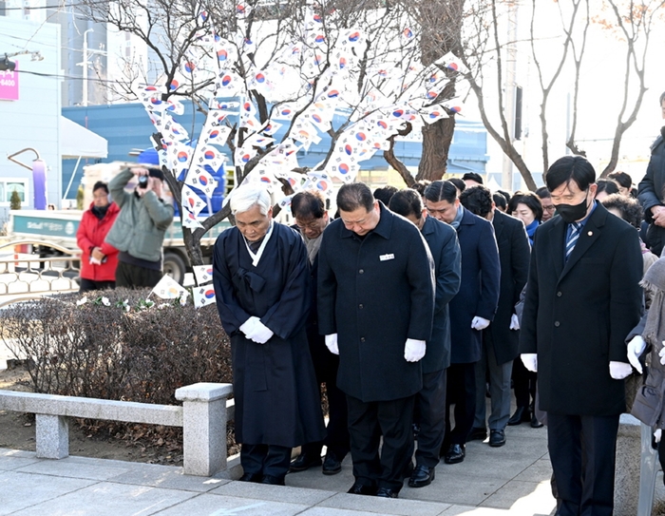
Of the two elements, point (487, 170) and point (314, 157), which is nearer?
point (314, 157)

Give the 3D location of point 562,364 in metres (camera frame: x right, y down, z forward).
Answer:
(1.19, 0.55, 4.69)

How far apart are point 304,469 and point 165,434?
1431 millimetres

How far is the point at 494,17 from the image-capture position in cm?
1138

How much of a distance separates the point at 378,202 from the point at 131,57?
7726 millimetres

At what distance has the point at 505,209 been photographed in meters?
8.45

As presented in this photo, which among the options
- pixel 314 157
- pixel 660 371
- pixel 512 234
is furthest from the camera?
pixel 314 157

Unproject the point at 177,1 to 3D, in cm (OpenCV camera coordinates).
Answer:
(-168, -277, 985)

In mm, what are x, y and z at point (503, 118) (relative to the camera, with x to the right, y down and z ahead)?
(2403, -1957, 12773)

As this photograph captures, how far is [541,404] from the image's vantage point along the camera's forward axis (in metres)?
4.81

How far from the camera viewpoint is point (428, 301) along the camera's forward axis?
17.5 ft

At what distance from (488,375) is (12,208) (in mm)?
31450

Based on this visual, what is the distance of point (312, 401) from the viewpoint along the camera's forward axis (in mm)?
5855

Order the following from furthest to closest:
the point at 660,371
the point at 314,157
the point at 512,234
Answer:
the point at 314,157 > the point at 512,234 > the point at 660,371

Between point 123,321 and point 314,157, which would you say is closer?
point 123,321

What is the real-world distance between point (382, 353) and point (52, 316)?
10.8ft

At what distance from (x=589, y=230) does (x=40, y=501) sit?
342 cm

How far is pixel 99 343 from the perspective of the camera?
23.4ft

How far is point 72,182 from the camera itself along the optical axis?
45.0 meters

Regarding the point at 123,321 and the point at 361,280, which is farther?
the point at 123,321

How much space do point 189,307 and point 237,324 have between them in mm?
2246

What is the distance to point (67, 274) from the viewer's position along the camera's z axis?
17.6m

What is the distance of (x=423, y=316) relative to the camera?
5305mm
